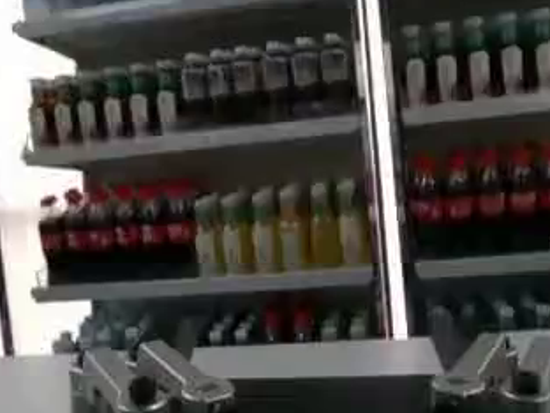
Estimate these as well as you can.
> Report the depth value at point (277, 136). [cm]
140cm.
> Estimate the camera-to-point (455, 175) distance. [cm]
134cm.
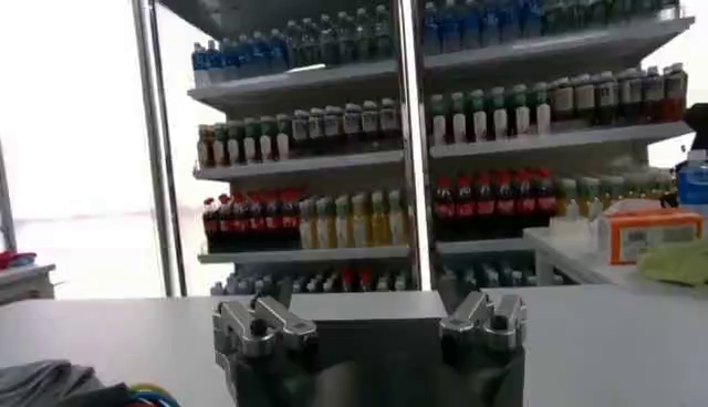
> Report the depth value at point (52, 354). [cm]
50cm.
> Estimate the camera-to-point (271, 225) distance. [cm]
148cm.
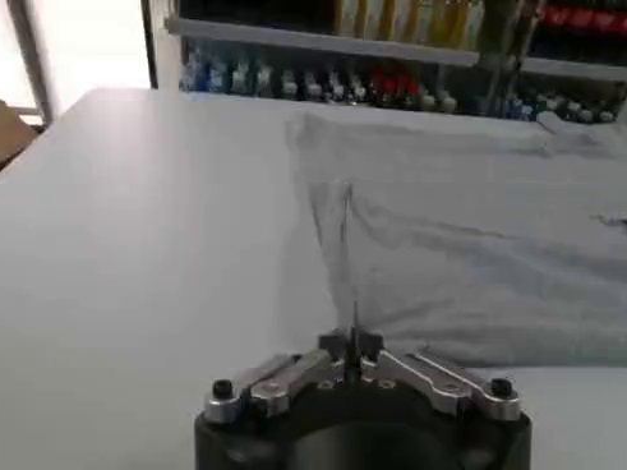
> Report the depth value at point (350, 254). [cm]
29cm.
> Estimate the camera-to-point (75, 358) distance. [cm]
21cm.
